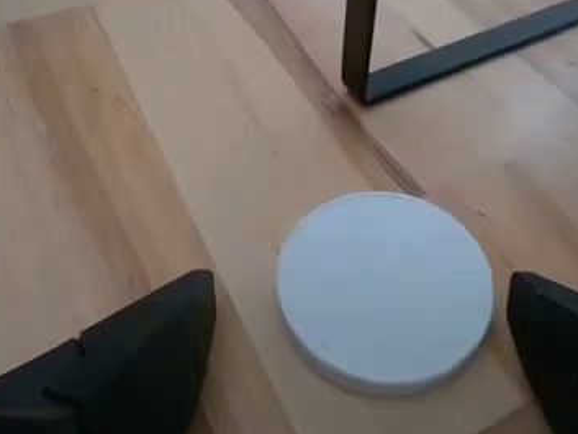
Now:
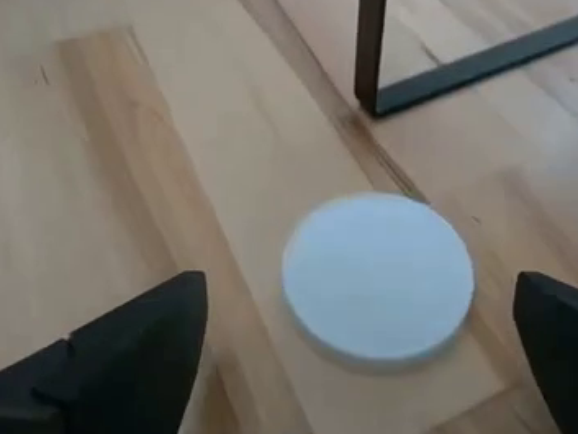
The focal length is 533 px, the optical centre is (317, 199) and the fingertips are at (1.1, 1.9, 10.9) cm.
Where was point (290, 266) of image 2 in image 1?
[285, 275]
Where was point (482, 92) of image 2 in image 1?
[476, 78]
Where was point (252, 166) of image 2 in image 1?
[232, 159]
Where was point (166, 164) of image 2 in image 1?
[134, 158]
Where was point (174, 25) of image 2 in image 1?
[141, 6]
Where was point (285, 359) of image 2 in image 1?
[276, 380]
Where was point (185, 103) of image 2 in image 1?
[155, 91]
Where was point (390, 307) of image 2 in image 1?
[397, 318]
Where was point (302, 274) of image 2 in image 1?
[298, 286]
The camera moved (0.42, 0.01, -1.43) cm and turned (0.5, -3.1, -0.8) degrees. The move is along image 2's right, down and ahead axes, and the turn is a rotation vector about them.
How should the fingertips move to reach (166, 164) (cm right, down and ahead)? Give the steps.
In image 1: (134, 158)
Lens distortion: small
Corrected for the turn = (134, 158) rotated by (-0.5, 3.1, 0.8) degrees = (166, 161)
Shift in y = 161 - 164 = -3 px, too small to triangulate
Depth ≈ 15.7 cm
Right of the camera = (x - centre x) · depth / focal length = (166 - 317) · 15.7 / 533 = -4.4 cm
Down from the camera = (y - centre y) · depth / focal length = (164 - 199) · 15.7 / 533 = -1.0 cm
Offset = (right, down, depth) - fingertips = (-4.4, -1.0, 15.7) - (1.1, 1.9, 10.9) = (-5.5, -2.9, 4.8) cm
If I closed now, would that point be between the fingertips? no
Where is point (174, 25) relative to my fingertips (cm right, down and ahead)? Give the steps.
In image 1: (141, 6)
Lens distortion: small
Corrected for the turn = (141, 6) rotated by (-0.5, 3.1, 0.8) degrees = (176, 12)
Shift in y = 12 - 25 = -13 px
Pixels from centre = 12 - 199 = -187 px
Depth = (focal length · move down - pixels from centre · move ahead) / shift = (533 · 0.01 - (-187) · (-1.43)) / (-13) = (5.33 - 267.41) / (-13) = -262.08 / (-13) = 20.2 cm
Right of the camera = (x - centre x) · depth / focal length = (174 - 317) · 20.2 / 533 = -5.4 cm
Down from the camera = (y - centre y) · depth / focal length = (25 - 199) · 20.2 / 533 = -6.6 cm
Offset = (right, down, depth) - fingertips = (-5.4, -6.6, 20.2) - (1.1, 1.9, 10.9) = (-6.5, -8.5, 9.3) cm
If I closed now, would that point be between the fingertips? no
